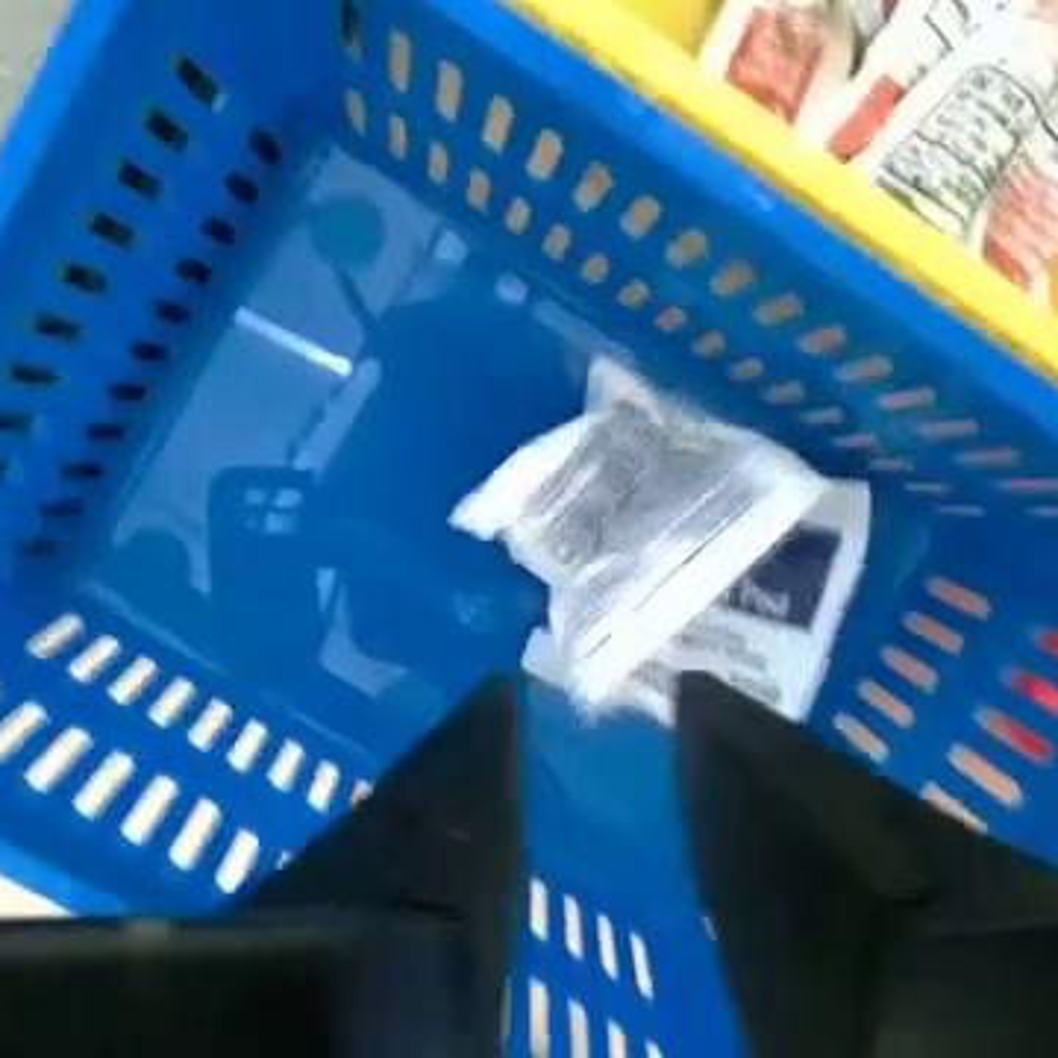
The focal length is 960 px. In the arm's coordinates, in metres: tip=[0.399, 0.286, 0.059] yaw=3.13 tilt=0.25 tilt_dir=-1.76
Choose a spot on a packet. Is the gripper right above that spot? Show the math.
Packet: at (671, 545)
Spot straight below the gripper: (553, 630)
Gap right in the picture ≈ 0.017 m
Gap up in the picture ≈ 0.014 m
Picture right, in the arm's axes = (cos(yaw), sin(yaw)) = (cos(3.13), sin(3.13)) = (-1.000, 0.012)
Picture up, in the arm's axes = (-sin(yaw), cos(yaw)) = (-0.012, -1.000)
Move = gap right * picture right + gap up * picture up = 0.017 * (-1.000, 0.012) + 0.014 * (-0.012, -1.000) = (-0.017, -0.014) m
Target = tip + move = (0.399, 0.286) + (-0.017, -0.014) = (0.382, 0.272) m
Length of the move = sqrt((-0.017)^2 + (-0.014)^2) = 0.022 m
Lined up (within 0.02 m)? 0.022 >= 0.02, so no
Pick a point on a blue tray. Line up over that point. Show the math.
Blue tray: at (113, 504)
Spot straight below the gripper: (553, 630)
Gap right in the picture ≈ -0.071 m
Gap up in the picture ≈ 0.020 m
Picture right, in the arm's axes = (cos(yaw), sin(yaw)) = (cos(3.13), sin(3.13)) = (-1.000, 0.012)
Picture up, in the arm's axes = (-sin(yaw), cos(yaw)) = (-0.012, -1.000)
Move = gap right * picture right + gap up * picture up = -0.071 * (-1.000, 0.012) + 0.020 * (-0.012, -1.000) = (0.071, -0.021) m
Target = tip + move = (0.399, 0.286) + (0.071, -0.021) = (0.470, 0.265) m
Length of the move = sqrt(0.071^2 + (-0.021)^2) = 0.074 m
Already lined up (within 0.02 m)? 0.074 >= 0.02, so no
